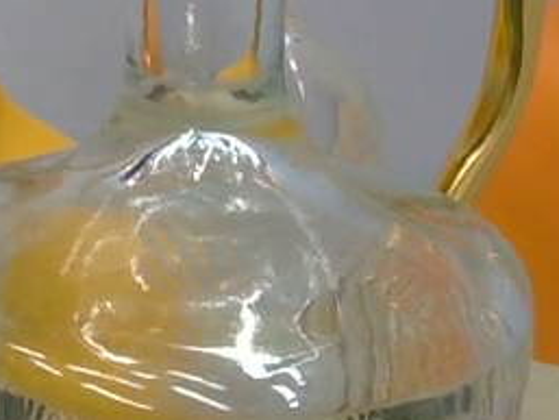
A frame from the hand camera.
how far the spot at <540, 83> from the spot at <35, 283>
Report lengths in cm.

~21.4cm.

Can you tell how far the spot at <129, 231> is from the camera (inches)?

~3.6in.

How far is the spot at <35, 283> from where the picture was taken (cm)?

~8.7cm.

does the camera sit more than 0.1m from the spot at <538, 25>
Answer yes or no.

Yes.

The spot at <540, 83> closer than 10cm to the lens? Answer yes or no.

No.

